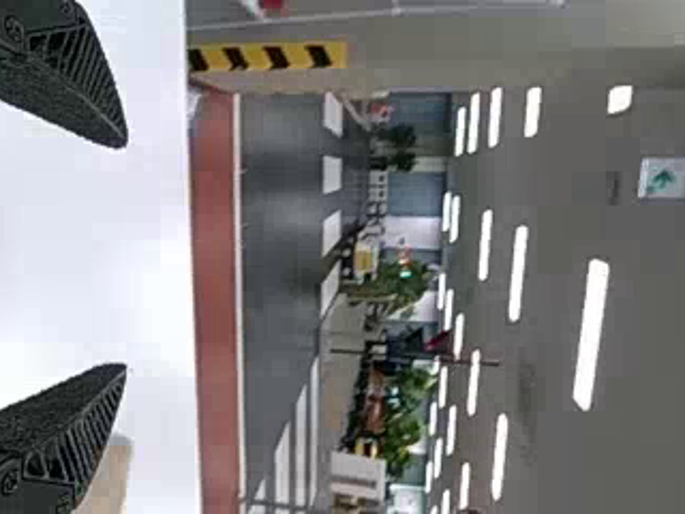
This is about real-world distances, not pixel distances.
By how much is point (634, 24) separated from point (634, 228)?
197.6 centimetres

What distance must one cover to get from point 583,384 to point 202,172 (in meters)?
3.520

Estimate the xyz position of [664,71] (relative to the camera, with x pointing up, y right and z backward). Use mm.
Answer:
(833, 1440, -2180)

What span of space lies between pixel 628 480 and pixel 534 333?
94.52 inches

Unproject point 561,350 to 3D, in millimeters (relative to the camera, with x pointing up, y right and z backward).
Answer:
(-920, 2152, -4741)

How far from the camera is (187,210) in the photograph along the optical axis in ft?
1.727

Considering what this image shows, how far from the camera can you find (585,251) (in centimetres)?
424.2

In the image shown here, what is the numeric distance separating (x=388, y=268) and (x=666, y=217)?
6832 mm

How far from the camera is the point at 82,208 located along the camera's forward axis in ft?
1.170

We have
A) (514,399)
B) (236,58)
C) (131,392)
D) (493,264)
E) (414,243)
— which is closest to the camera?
(131,392)

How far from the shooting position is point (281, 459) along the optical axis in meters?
4.667

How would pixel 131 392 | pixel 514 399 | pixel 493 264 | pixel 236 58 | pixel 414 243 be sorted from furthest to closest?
1. pixel 414 243
2. pixel 493 264
3. pixel 514 399
4. pixel 236 58
5. pixel 131 392

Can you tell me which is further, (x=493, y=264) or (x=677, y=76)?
(x=493, y=264)

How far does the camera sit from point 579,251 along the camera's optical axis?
4388 mm

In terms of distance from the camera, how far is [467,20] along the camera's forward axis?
1.864 metres

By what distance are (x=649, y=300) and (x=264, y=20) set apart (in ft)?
9.648

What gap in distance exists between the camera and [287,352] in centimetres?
480.9

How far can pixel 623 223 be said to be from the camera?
3.561 m

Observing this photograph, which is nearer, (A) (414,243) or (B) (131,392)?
(B) (131,392)

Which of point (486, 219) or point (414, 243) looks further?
point (414, 243)

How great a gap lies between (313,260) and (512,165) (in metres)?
3.374

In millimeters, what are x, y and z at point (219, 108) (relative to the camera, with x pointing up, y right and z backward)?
(888, -737, -2708)

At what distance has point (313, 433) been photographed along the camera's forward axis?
6442 mm
